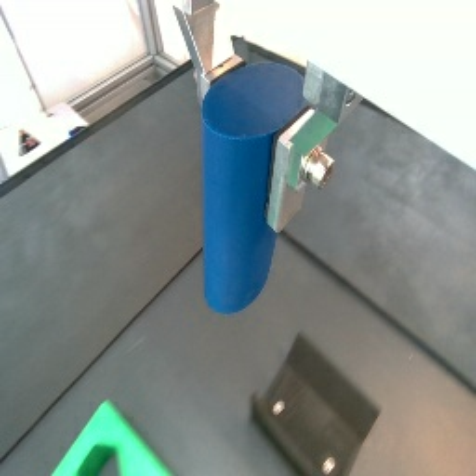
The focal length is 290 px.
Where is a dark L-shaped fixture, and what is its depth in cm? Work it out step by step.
Location: (313, 415)
Edge pixels: (280, 448), (347, 379)
Span in pixels = sqrt((347 - 280)**2 + (448 - 379)**2) = 96 px
Actual span ~ 11.3 cm
Distance = focal length * actual span / span in pixels = 290 * 11.3 / 96 = 34.1 cm
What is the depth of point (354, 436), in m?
0.365
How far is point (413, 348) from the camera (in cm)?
42.4
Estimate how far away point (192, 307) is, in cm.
47.2
